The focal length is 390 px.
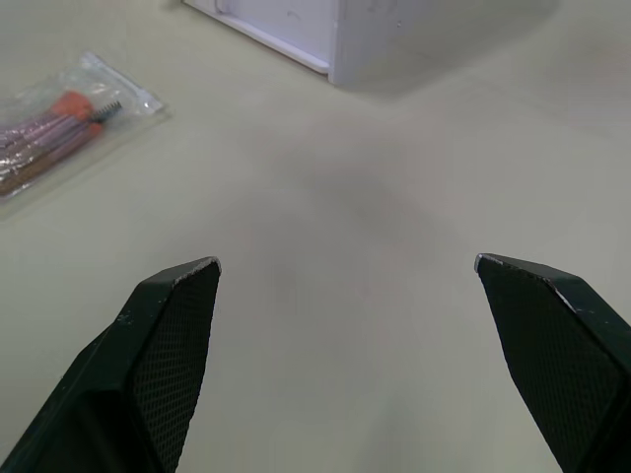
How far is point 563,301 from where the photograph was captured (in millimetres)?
68

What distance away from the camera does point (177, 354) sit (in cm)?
7.1

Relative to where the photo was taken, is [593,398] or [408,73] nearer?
[593,398]

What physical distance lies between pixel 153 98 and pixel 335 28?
0.447ft

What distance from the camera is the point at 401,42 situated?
325mm

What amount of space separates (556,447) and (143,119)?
27.7 cm

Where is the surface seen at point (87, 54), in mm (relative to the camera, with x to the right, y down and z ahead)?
(-178, -137, 299)

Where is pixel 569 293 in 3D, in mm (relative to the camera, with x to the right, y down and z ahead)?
(46, 11, 70)

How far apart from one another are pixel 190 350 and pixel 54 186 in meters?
0.21

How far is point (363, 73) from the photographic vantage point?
30.4 cm

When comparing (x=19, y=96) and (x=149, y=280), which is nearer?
(x=149, y=280)

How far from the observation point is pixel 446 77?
1.001ft

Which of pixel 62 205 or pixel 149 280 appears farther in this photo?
pixel 62 205

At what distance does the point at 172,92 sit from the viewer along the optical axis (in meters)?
0.28

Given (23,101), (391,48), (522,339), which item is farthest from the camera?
(391,48)

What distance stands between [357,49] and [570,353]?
26.3cm

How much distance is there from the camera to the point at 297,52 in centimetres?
29.3

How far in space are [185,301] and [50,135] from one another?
0.23m

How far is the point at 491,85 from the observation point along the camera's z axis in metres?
0.30

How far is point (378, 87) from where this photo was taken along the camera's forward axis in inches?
11.65

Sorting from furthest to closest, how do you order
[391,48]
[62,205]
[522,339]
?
[391,48]
[62,205]
[522,339]

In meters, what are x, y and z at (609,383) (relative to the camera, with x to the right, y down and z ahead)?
(0.044, 0.023, 0.058)

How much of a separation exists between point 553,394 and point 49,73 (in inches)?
13.93
